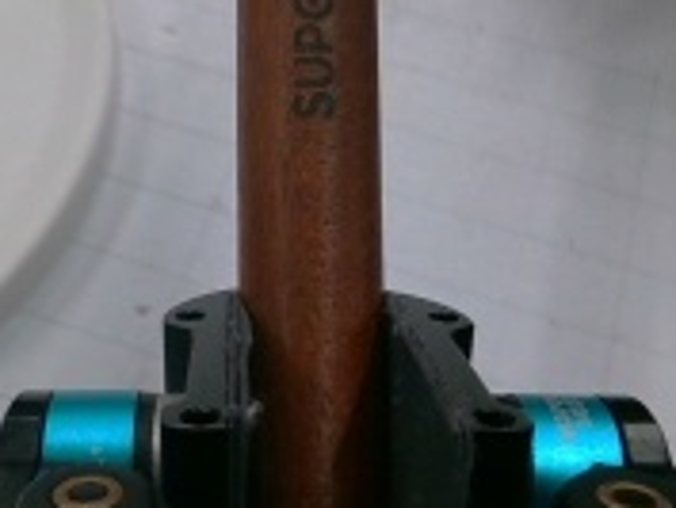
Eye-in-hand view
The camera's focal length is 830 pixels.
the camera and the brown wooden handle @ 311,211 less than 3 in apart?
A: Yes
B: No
B
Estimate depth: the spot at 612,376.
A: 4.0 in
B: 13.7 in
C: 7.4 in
C
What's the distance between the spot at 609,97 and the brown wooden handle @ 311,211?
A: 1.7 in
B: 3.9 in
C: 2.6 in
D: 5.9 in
D
